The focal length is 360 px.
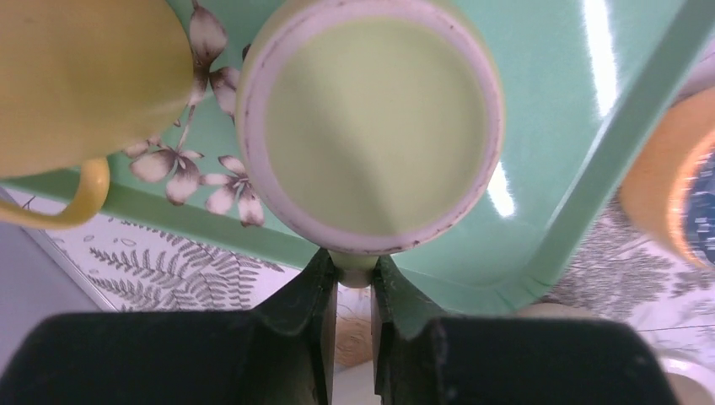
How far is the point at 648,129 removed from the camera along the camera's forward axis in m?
0.186

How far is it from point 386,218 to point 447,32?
0.156 ft

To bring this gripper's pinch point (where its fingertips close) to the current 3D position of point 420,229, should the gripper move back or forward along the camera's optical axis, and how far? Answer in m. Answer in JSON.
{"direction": "back", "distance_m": 0.050}

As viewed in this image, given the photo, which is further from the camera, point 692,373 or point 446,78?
point 692,373

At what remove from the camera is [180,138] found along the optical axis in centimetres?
19.0

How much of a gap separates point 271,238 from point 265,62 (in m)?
0.141

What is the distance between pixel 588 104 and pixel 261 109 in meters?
0.186

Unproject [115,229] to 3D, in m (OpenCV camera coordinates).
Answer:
(-0.144, 0.014, 0.212)

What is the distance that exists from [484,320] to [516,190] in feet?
0.642

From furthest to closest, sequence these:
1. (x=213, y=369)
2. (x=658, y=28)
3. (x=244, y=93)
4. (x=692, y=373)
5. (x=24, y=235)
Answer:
(x=692, y=373)
(x=24, y=235)
(x=658, y=28)
(x=244, y=93)
(x=213, y=369)

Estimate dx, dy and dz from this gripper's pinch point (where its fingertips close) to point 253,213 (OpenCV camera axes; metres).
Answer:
(-0.059, -0.014, 0.059)

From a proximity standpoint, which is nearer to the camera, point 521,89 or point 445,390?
point 445,390

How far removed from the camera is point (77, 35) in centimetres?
10.5

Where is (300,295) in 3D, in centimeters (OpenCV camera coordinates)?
(-1.5, 2.2, 9.1)

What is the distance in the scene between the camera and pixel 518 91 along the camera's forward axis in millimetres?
190

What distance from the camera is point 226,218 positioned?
20.8cm

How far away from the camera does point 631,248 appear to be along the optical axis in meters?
0.235

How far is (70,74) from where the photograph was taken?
0.104 metres

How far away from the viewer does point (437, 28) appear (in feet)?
0.272

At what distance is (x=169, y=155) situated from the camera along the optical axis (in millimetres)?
193

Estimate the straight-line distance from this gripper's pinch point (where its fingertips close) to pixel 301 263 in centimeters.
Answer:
6.7

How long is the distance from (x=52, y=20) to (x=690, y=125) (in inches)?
10.55

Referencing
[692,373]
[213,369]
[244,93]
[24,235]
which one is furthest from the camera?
[692,373]

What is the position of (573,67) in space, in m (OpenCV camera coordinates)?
(0.112, -0.072, 0.187)

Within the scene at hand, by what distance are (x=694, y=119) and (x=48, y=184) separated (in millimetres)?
336

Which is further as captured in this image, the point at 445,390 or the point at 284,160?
the point at 284,160

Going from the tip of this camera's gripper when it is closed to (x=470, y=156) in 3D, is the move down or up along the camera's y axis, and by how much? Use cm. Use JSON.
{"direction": "up", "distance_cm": 3.2}
